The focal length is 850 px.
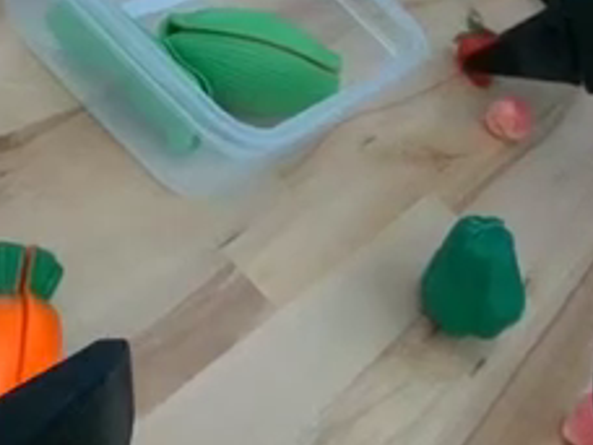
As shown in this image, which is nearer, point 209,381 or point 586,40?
point 209,381

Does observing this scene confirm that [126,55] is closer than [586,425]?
Yes

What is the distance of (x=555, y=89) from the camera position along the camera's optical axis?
2.082ft

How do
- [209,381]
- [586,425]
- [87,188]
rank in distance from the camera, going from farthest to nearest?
[586,425] > [87,188] > [209,381]

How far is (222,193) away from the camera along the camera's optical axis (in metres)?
0.399

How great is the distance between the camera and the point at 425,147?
0.504m

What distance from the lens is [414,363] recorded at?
392 millimetres

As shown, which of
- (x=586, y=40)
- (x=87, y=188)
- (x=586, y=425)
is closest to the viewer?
(x=87, y=188)

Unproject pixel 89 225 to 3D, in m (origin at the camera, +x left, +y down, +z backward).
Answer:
(0.086, 0.001, -0.349)

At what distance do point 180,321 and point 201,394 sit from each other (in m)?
0.033

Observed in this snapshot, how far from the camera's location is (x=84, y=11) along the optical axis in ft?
1.103

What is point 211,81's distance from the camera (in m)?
0.400

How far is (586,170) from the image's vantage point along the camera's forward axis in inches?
23.05

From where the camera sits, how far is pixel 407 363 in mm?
389

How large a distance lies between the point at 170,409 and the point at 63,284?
0.064 m

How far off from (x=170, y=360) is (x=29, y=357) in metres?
0.076

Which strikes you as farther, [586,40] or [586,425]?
[586,40]

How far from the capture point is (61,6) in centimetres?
34.6

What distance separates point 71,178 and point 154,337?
8.1 cm

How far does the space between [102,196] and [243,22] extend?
11.4 cm

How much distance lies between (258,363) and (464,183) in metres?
0.207

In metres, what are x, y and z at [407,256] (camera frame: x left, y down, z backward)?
(-0.056, 0.017, -0.435)

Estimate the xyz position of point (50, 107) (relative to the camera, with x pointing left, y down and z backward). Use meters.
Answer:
(0.111, -0.051, -0.378)
